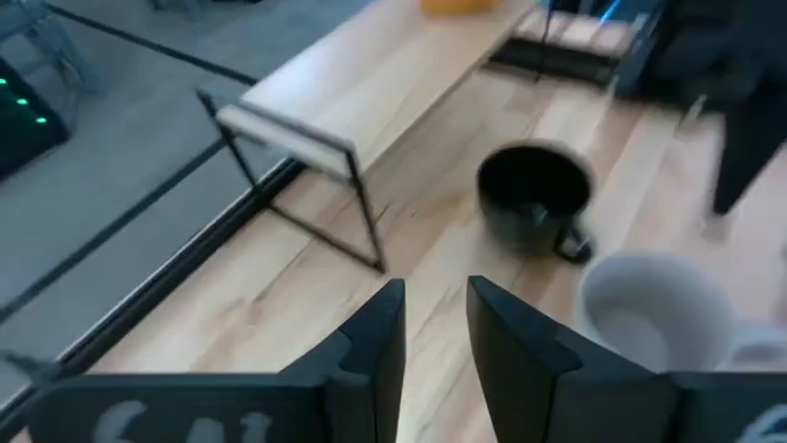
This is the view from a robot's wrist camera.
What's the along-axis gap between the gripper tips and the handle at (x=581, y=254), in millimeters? Approximately 246 millimeters.
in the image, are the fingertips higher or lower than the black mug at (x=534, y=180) The fingertips are lower in the image.
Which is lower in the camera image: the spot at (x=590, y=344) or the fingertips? The spot at (x=590, y=344) is lower in the camera image.
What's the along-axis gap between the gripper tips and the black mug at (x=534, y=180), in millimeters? Approximately 337 millimeters.
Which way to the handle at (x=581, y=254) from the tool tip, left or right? Should be right.
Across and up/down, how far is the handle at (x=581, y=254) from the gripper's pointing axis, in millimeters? To center the handle at (x=581, y=254) on the tool axis, the gripper moves 162 millimeters right and 97 millimeters down.
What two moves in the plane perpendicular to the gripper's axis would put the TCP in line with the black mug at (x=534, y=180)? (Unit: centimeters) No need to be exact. It's 14 centimeters right and 5 centimeters down in the gripper's frame.
